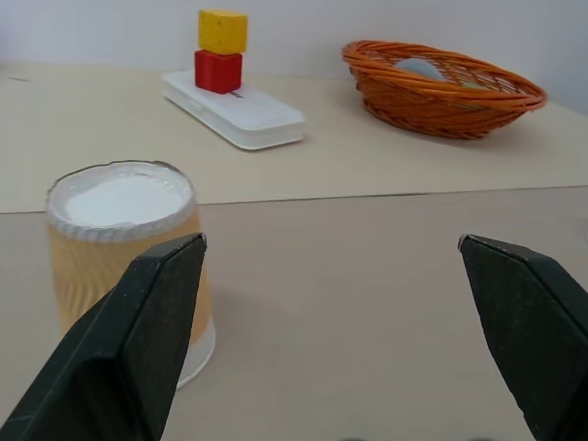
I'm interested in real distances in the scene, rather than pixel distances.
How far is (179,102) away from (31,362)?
35.1 cm

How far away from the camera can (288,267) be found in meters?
0.24

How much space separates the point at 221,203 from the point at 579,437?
0.26 meters

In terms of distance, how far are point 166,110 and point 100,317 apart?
1.395ft

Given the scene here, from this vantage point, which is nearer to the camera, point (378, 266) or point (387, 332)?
point (387, 332)

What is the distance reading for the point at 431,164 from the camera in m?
0.42

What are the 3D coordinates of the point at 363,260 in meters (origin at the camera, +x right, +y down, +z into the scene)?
(0.047, 0.027, 0.262)

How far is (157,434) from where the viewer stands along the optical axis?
71mm

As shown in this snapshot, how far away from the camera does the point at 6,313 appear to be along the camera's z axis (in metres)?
0.19

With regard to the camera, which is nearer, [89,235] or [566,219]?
[89,235]

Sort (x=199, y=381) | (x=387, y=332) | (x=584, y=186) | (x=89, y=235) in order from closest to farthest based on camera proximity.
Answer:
(x=89, y=235) → (x=199, y=381) → (x=387, y=332) → (x=584, y=186)

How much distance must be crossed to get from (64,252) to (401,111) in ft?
1.42

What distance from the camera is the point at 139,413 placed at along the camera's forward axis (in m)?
0.07

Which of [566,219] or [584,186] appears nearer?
[566,219]

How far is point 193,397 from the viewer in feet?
0.54

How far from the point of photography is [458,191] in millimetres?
372

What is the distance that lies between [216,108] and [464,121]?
0.960 ft

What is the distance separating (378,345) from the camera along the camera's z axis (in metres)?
0.20

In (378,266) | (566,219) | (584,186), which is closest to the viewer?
(378,266)

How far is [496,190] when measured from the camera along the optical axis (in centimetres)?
38.6

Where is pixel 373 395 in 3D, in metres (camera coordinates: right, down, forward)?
(0.037, 0.081, 0.175)

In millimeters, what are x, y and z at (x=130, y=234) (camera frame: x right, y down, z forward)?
(-56, 5, 132)

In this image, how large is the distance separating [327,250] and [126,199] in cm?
15.3
